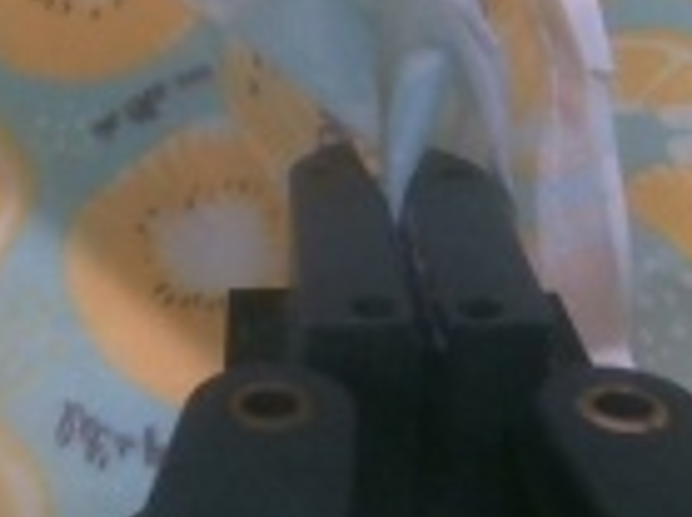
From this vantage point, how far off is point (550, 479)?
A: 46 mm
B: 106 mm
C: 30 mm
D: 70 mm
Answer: D: 70 mm
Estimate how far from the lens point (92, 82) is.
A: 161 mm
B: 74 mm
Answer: A: 161 mm
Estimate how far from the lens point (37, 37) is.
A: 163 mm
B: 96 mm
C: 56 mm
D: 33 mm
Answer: A: 163 mm
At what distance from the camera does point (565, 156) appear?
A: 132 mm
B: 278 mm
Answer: A: 132 mm
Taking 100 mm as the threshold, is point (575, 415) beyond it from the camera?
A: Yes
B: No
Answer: B: No
